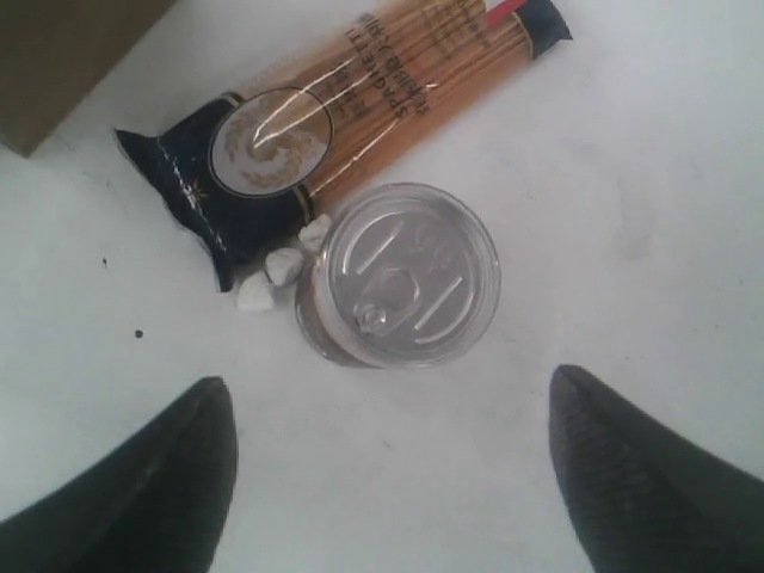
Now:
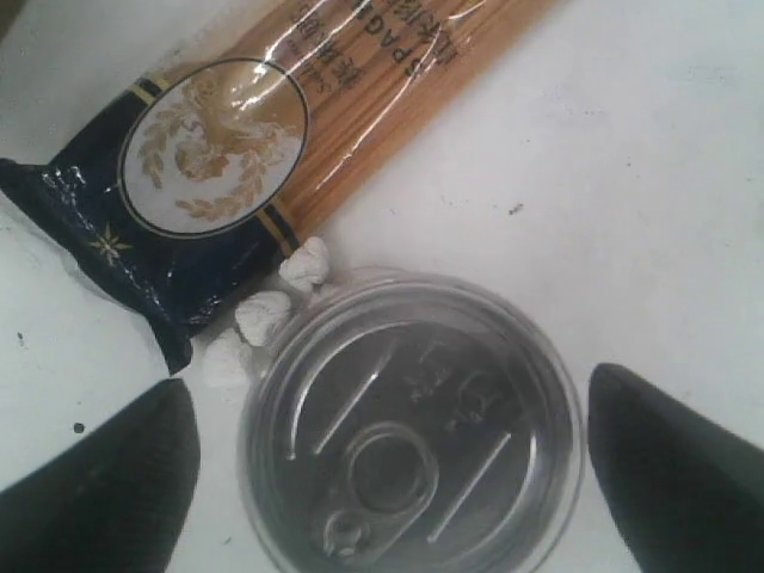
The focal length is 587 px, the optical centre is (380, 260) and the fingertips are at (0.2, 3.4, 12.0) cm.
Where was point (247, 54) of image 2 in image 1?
[301, 86]
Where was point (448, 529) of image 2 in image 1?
[426, 323]
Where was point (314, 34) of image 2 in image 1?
[343, 81]
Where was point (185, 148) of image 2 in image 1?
[253, 138]
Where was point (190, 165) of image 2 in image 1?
[254, 150]
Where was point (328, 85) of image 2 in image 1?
[347, 114]
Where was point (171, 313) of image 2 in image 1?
[227, 247]
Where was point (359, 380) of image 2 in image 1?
[383, 240]
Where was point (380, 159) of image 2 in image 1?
[374, 168]
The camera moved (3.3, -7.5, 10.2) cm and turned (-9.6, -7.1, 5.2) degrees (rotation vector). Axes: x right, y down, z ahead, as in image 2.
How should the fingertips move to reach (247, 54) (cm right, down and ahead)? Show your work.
Same point in image 1: (301, 86)
Lens distortion: small
Without the rotation = (301, 86) rotated by (9.6, 7.1, -5.2) degrees = (351, -20)
Shift in x = 351 - 247 = 104 px
Pixels from centre = 351 - 380 = -29 px
Depth = (focal length * move right - pixels from centre * move ahead) / shift = (587 * 3.3 - (-29) * 10.2) / 104 = (1937.1 - (-295.8)) / 104 = 2232.9 / 104 = 21.5 cm
Right of the camera = (x - centre x) * depth / focal length = (247 - 380) * 21.5 / 587 = -4.9 cm
Down from the camera = (y - centre y) * depth / focal length = (54 - 260) * 21.5 / 587 = -7.5 cm
Offset = (right, down, depth) - fingertips = (-4.9, -7.5, 21.5) - (0.2, 3.4, 12.0) = (-5.1, -10.9, 9.5) cm
Would the fingertips close on that exact spot? no
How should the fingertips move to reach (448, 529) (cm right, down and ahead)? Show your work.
Same point in image 1: (426, 323)
Lens distortion: small
Without the rotation = (426, 323) rotated by (9.6, 7.1, -5.2) degrees = (501, 217)
Shift in y = 217 - 529 = -312 px
Pixels from centre = 217 - 260 = -43 px
Depth = (focal length * move down - pixels from centre * move ahead) / shift = (587 * (-7.5) - (-43) * 10.2) / (-312) = (-4402.5 - (-438.6)) / (-312) = -3963.9 / (-312) = 12.7 cm
Right of the camera = (x - centre x) * depth / focal length = (448 - 380) * 12.7 / 587 = 1.5 cm
Down from the camera = (y - centre y) * depth / focal length = (529 - 260) * 12.7 / 587 = 5.8 cm
Offset = (right, down, depth) - fingertips = (1.5, 5.8, 12.7) - (0.2, 3.4, 12.0) = (1.3, 2.4, 0.7) cm
Would the fingertips close on that exact spot? no
